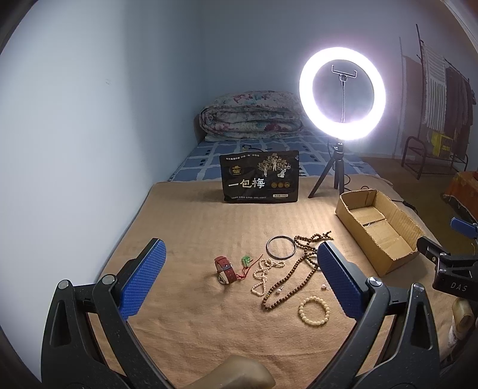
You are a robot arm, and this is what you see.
Measuring distance in pixels from the image's bottom edge, which of the tripod near (342, 94) or the red-strapped watch near (226, 270) is farther?

the tripod

Going to the tripod near (342, 94) after the red-strapped watch near (226, 270), would the gripper head right or left?

right

If the image is turned a quarter turn counterclockwise, does the red-strapped watch near (226, 270) end up higher or lower than the tripod near (342, 94)?

lower

